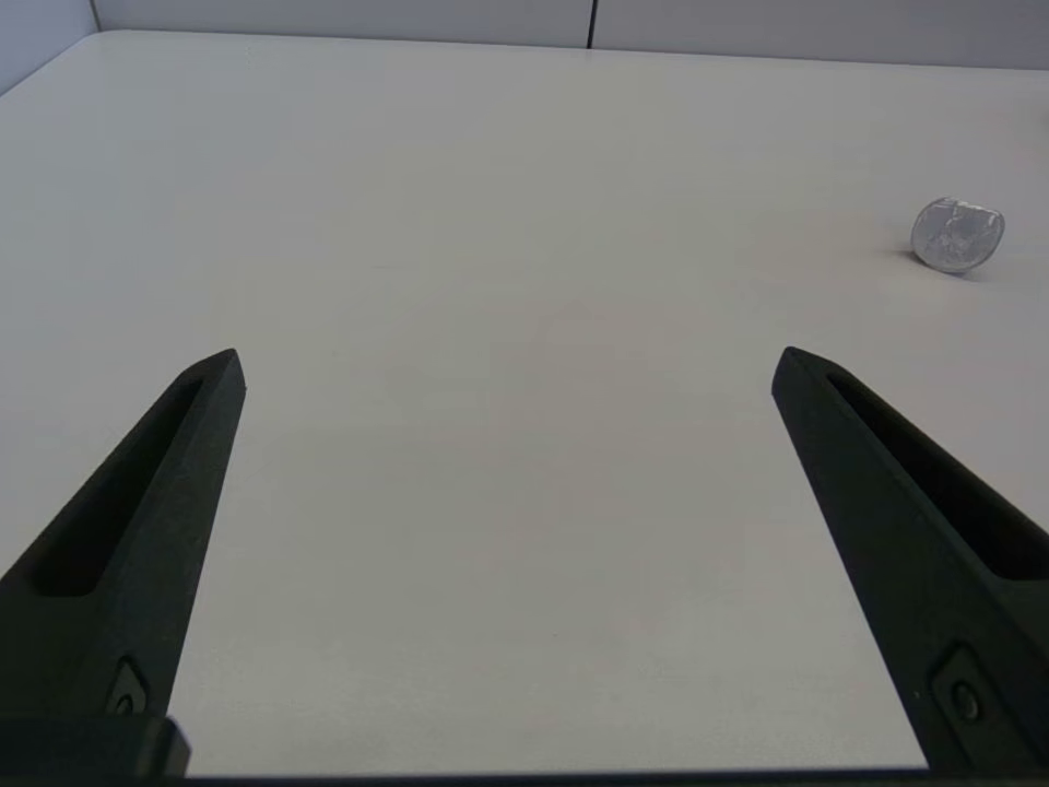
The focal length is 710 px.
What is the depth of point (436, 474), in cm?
23.5
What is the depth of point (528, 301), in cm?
31.2
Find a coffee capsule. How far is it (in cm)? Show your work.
Pixel: (957, 232)
Opposite edges: (943, 273), (966, 202)
Size in pixels = sqrt((966 - 943)^2 + (273 - 202)^2) = 75 px
Real size ≈ 3.3 cm
Distance = focal length * real size / size in pixels = 710 * 3.3 / 75 = 31.2 cm
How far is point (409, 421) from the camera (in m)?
0.253
